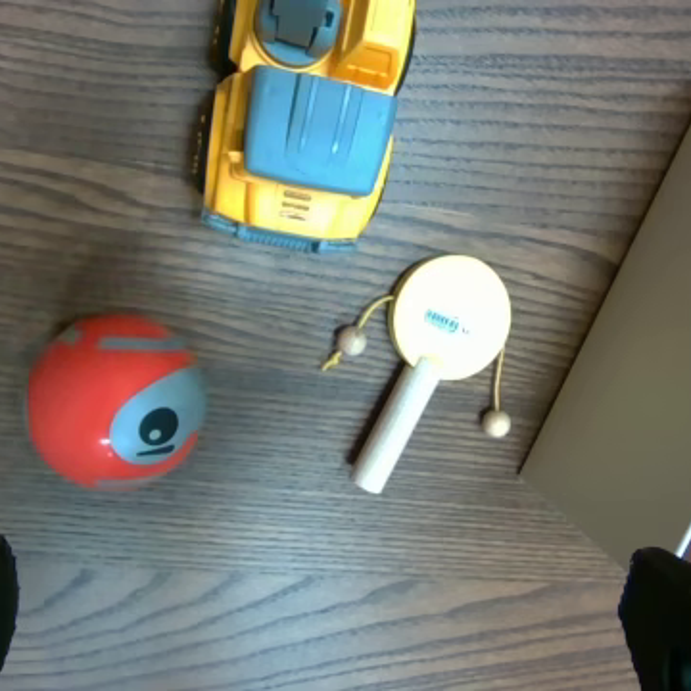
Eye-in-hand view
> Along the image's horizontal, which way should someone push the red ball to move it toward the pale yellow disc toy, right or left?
Right.
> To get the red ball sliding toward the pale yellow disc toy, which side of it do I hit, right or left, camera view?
Left.
